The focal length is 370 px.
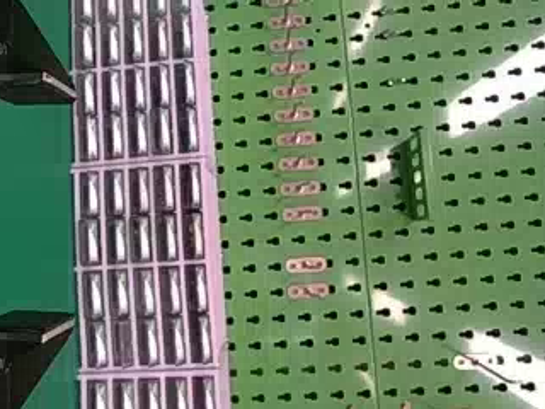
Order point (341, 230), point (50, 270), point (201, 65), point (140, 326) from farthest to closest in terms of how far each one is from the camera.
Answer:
point (341, 230), point (201, 65), point (140, 326), point (50, 270)

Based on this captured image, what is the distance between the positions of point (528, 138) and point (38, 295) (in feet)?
2.925

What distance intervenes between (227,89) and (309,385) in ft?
1.987

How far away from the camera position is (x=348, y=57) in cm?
76.0

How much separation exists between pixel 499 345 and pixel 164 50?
800 millimetres

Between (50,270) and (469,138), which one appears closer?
(50,270)

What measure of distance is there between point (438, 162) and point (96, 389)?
72.8 cm

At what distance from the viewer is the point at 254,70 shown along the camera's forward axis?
0.756 m

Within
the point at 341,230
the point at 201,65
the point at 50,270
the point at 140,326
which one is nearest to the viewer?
the point at 50,270

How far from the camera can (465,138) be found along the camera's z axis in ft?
2.455

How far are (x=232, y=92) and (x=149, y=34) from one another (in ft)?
0.668

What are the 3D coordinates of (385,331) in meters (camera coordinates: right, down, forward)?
(0.213, 0.241, 0.715)

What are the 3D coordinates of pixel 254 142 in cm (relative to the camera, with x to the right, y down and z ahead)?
(-3.8, -12.5, 74.3)

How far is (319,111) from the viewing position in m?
0.753

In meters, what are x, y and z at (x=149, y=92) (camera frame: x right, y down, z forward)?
(-0.204, -0.184, 0.591)

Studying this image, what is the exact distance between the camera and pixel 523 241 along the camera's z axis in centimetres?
73.1

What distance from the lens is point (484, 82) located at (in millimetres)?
759

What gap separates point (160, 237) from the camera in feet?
1.877

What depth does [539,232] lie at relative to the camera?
2.404 ft

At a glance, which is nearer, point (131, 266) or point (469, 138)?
point (131, 266)

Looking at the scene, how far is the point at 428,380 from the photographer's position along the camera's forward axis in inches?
27.67

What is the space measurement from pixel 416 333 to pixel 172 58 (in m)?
0.663

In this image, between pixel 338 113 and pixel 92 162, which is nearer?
pixel 92 162
